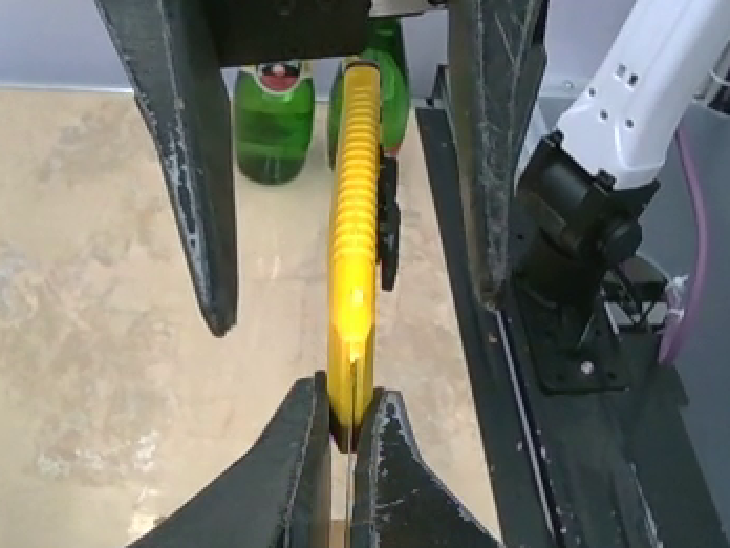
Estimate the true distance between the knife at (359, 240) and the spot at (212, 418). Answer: Going straight from the knife at (359, 240) to the spot at (212, 418) covers 431 millimetres.
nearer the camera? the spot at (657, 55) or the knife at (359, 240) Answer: In the comparison between the spot at (657, 55) and the knife at (359, 240), the closer to the camera is the knife at (359, 240).
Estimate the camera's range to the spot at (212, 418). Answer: The estimated depth of the spot at (212, 418) from the camera is 559 millimetres.
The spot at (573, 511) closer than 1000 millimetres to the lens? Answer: Yep.
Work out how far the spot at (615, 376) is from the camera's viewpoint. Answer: The camera's distance to the spot at (615, 376) comes out to 610 millimetres.
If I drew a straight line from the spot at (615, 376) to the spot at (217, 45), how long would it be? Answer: Going straight from the spot at (615, 376) to the spot at (217, 45) covers 496 millimetres.
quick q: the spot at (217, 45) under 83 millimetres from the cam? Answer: Nope.
